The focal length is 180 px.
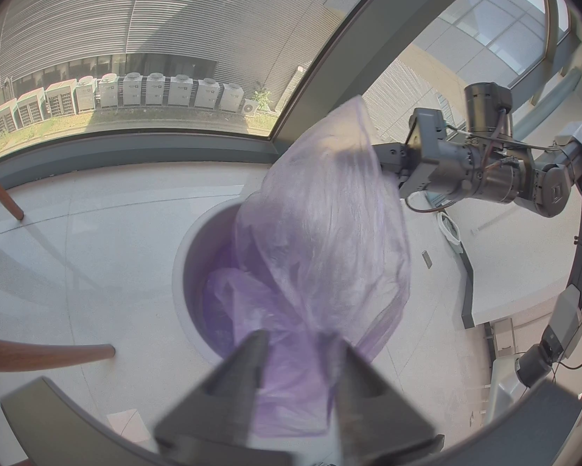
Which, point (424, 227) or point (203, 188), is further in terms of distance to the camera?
point (424, 227)

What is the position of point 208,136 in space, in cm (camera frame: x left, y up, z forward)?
(25.0, 29.6, 49.1)

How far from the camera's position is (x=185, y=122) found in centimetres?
44.1

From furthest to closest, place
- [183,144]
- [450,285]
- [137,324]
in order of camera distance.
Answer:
[450,285] > [183,144] > [137,324]

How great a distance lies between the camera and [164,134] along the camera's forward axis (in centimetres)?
41.3

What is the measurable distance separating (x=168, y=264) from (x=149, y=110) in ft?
1.36

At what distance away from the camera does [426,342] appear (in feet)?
2.19

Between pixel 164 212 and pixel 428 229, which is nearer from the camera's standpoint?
pixel 164 212

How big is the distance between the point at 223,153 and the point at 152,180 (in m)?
0.22

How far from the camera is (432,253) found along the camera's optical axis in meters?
1.17

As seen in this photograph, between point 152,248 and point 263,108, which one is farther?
point 263,108

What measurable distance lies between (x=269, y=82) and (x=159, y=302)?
0.62 meters

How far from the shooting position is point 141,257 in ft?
1.01

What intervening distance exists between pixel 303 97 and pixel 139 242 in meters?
0.57

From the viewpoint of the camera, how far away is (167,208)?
1.264 feet

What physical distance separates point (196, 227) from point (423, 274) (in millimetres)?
1187

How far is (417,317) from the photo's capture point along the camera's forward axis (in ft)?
2.32

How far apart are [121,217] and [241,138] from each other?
1.400 feet

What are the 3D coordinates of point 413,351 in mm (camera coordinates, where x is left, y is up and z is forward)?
(-521, -495, 594)

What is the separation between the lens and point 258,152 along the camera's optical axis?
57.0 centimetres

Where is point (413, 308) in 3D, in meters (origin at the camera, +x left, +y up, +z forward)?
(-0.580, -0.350, 0.724)

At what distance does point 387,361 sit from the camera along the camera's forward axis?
1.662ft

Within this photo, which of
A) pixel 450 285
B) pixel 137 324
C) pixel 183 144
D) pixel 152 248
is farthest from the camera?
pixel 450 285
